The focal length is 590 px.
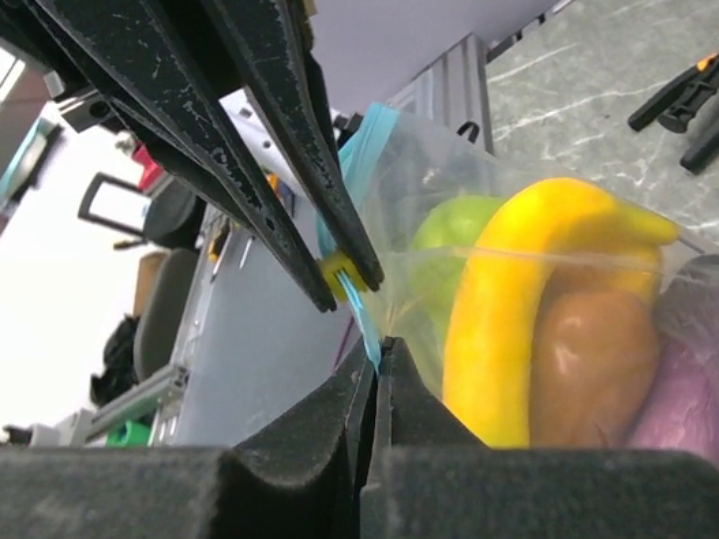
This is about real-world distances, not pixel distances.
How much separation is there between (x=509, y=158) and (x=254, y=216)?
1.412 feet

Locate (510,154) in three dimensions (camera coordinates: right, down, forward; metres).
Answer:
(0.138, -0.104, 0.531)

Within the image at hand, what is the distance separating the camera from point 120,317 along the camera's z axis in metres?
2.794

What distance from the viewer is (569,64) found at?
52.9 cm

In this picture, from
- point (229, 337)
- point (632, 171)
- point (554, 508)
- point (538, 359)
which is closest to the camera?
point (554, 508)

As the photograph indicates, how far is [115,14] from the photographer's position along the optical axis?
0.390 feet

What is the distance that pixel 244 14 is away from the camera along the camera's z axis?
125 millimetres

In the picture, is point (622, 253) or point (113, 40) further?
point (622, 253)

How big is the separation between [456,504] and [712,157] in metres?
0.418

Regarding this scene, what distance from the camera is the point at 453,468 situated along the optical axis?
0.106 feet

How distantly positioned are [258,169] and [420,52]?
63.5 centimetres

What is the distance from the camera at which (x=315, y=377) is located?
59.1cm

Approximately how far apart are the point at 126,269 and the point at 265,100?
9.869ft

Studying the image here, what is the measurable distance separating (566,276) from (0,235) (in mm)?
3145

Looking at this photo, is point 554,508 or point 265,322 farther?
point 265,322

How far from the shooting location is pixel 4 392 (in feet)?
7.700

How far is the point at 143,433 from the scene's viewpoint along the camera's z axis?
2.788 ft

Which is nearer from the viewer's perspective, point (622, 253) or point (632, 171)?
point (622, 253)

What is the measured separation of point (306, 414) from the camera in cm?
9.4

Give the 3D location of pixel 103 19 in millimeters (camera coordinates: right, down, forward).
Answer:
(-50, -49, 119)

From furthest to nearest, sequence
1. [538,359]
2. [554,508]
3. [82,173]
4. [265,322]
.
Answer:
[82,173], [265,322], [538,359], [554,508]

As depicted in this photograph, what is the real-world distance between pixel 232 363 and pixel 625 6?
577mm

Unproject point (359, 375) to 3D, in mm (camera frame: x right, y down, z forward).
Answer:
(0, 20, 112)
